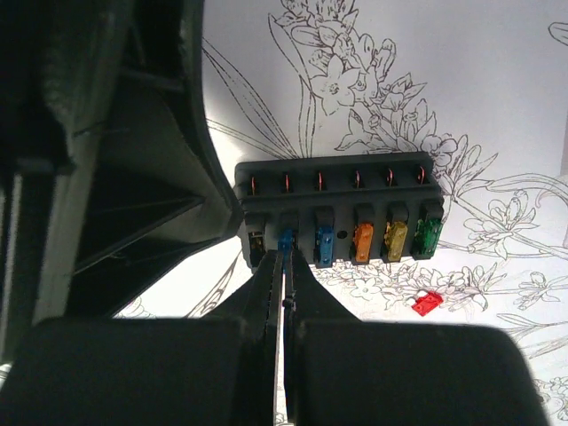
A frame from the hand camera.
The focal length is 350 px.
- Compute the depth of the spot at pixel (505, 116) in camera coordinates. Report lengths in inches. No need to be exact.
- The spot at pixel (505, 116) sits about 6in away.
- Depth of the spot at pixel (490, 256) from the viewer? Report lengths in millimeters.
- About 217mm.
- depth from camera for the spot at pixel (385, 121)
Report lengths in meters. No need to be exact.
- Depth: 0.16m.
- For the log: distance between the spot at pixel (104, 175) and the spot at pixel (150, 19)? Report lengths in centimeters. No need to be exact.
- Roughly 4cm.
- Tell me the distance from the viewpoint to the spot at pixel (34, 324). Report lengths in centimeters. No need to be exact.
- Around 7cm.
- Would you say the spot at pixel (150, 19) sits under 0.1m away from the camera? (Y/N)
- Y
